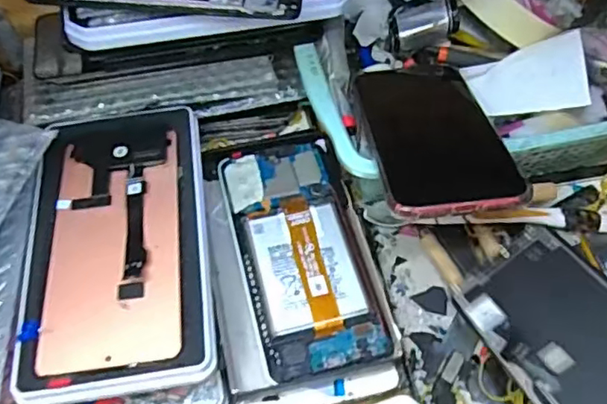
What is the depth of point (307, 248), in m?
0.37
